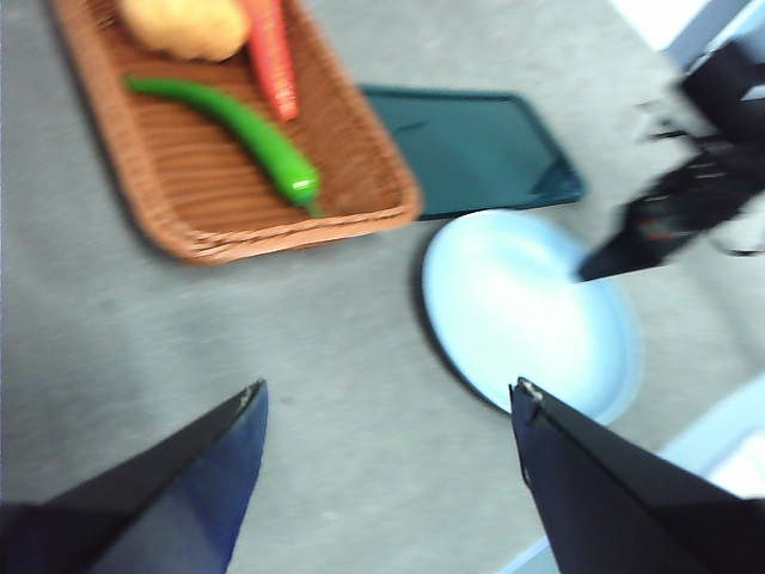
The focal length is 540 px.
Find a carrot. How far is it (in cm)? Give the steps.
Position in the image: (276, 67)
Opposite edges: (251, 62), (291, 55)
Size in pixels = sqrt((291 - 251)**2 + (62 - 55)**2) = 41 px
Actual size ~ 3.4 cm
Distance = focal length * actual size / size in pixels = 540 * 3.4 / 41 = 44.8 cm
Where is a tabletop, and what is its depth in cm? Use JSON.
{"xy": [334, 395], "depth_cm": 36.1}
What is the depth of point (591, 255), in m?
0.509
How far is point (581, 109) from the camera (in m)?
0.733
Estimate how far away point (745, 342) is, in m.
0.607
